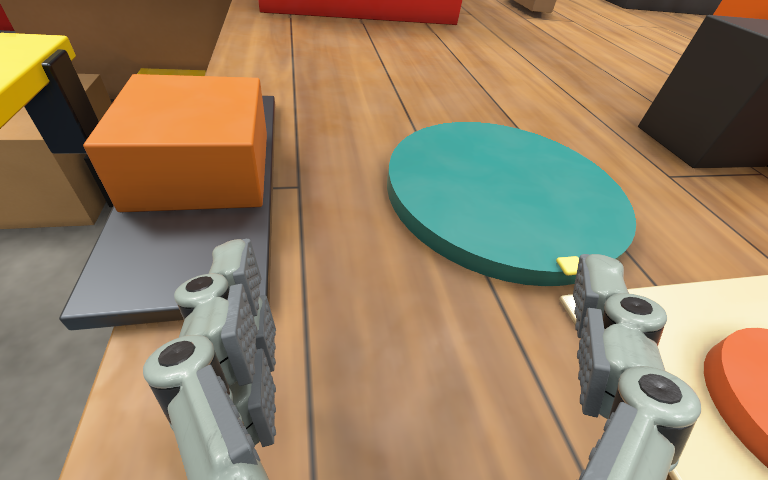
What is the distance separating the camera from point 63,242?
130.0 cm

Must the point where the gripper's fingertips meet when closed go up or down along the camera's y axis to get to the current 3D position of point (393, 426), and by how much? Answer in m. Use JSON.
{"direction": "down", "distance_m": 0.072}

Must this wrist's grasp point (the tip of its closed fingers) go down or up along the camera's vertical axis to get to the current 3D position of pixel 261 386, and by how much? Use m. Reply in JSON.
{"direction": "down", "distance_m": 0.027}

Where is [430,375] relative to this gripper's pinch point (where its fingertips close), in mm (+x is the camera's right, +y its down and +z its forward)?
(13, 55, 52)

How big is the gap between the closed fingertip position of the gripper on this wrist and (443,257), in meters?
0.12

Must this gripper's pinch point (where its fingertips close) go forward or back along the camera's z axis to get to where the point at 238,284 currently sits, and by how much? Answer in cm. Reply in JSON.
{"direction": "back", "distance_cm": 3.2}

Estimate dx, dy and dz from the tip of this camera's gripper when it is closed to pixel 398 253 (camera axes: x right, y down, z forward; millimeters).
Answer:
(-2, -7, 113)

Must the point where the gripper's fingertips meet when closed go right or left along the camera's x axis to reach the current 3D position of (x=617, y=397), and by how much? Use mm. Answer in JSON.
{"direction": "right", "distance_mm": 42}

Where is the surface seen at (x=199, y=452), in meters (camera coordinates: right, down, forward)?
(-0.034, 0.039, 0.068)

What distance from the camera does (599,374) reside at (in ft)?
0.30

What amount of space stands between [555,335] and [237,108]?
0.821ft

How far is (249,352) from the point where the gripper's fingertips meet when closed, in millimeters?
66

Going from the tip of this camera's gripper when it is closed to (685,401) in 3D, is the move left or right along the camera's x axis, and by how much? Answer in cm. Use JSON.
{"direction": "right", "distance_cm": 5.2}

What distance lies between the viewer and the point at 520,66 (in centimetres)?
56.5

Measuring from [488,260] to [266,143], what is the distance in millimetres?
207

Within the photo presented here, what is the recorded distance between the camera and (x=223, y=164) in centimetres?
23.0

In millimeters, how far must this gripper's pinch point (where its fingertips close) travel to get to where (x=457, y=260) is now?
116

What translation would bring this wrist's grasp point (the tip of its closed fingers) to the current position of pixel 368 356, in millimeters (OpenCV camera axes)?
(-20, 47, 56)

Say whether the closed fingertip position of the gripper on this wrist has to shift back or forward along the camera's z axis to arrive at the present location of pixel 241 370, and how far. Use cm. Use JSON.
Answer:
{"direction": "back", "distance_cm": 4.7}

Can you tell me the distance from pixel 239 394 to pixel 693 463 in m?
0.21
